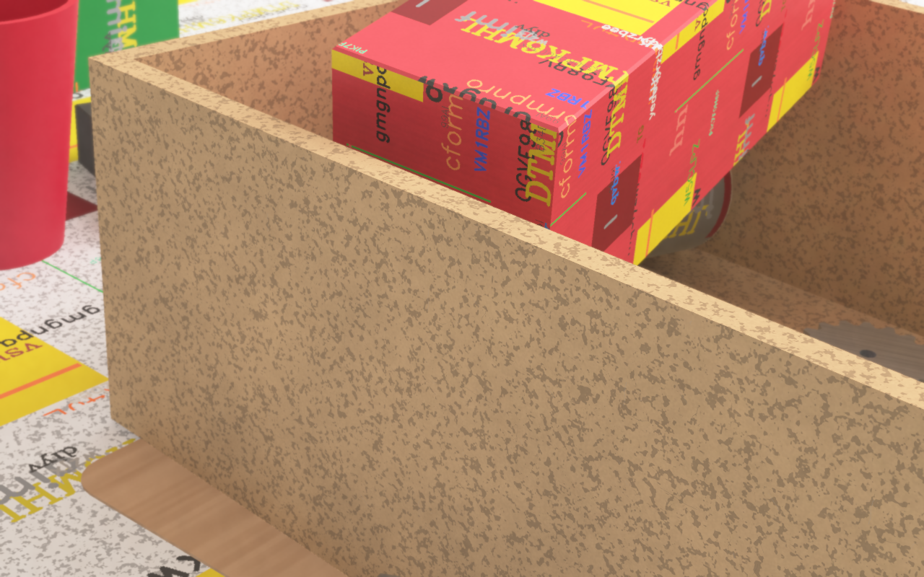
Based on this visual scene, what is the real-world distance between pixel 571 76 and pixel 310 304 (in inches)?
3.49

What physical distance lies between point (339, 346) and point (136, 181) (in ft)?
0.291

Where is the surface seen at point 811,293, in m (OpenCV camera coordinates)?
(0.136, 0.002, 0.579)

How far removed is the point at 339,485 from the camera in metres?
0.399

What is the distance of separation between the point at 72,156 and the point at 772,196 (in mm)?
317

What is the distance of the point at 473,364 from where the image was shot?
34.7cm

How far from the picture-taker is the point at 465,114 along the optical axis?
0.366 m

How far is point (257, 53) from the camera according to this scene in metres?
0.458

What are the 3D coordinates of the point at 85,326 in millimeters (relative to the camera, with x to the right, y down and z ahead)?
(-135, 14, 534)

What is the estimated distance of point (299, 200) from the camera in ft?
1.230

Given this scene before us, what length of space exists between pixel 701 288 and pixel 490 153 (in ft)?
0.753

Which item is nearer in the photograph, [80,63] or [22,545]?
[22,545]

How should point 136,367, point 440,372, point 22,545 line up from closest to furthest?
point 440,372
point 22,545
point 136,367

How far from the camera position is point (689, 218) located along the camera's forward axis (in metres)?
0.551

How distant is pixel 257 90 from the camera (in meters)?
0.463

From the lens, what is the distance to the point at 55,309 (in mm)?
544

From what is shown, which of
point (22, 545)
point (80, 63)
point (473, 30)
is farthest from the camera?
point (80, 63)

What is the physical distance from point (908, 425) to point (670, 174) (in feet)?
0.569

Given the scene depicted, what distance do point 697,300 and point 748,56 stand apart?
172 mm

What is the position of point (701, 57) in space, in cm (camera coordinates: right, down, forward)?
(6.7, -6.5, 41.7)

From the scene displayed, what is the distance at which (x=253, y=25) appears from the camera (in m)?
0.460

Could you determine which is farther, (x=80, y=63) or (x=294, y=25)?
(x=80, y=63)

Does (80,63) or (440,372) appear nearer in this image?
(440,372)
